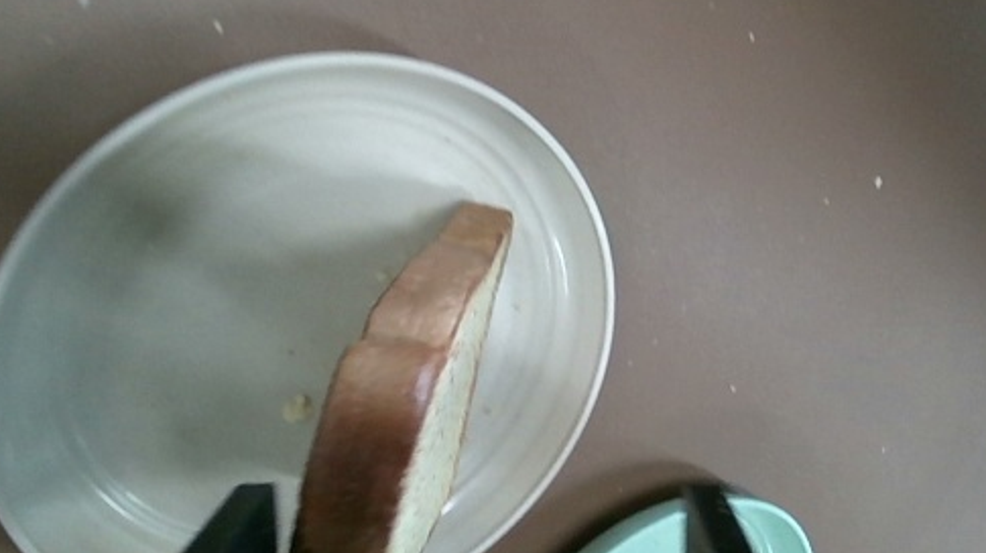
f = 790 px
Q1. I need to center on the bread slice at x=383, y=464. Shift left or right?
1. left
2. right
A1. 1

